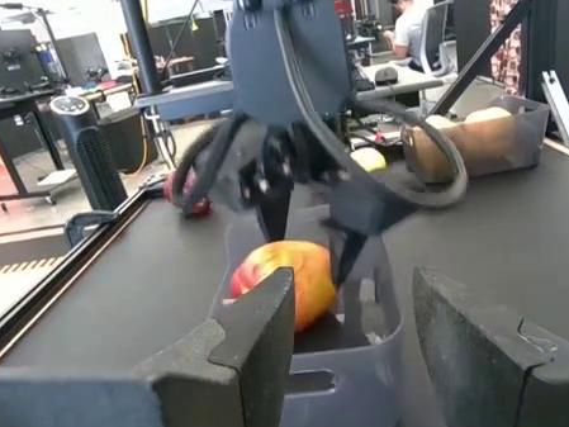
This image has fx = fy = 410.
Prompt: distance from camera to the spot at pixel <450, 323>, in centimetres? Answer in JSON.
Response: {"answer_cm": 7.7}

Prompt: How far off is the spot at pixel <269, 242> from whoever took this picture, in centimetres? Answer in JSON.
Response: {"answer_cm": 36.0}

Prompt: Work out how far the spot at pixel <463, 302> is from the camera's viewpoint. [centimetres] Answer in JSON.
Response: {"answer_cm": 7.9}

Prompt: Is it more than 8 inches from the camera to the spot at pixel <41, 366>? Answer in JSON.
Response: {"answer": true}

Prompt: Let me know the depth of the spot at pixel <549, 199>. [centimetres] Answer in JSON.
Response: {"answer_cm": 48.6}

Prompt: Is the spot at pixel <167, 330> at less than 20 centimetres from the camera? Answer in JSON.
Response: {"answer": false}

